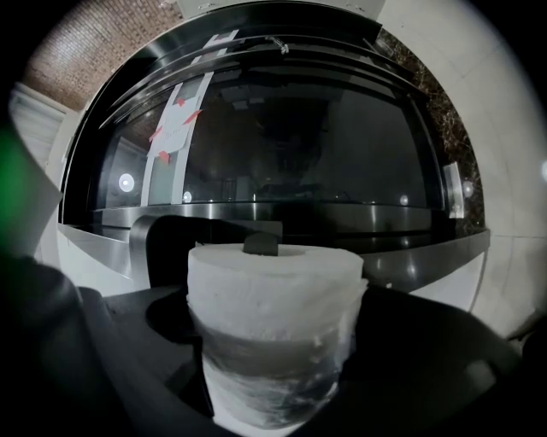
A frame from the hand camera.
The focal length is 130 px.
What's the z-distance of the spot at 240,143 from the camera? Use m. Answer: 0.388 m
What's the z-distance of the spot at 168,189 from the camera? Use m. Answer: 0.398 m
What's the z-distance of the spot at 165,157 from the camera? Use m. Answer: 0.404 m
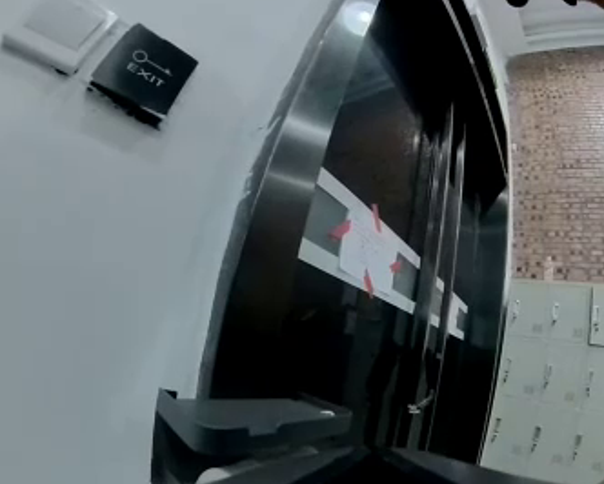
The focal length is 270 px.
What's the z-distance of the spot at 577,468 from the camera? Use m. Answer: 0.839 m
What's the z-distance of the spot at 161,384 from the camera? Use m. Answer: 0.238 m
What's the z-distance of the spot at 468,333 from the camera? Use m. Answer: 1.609 m
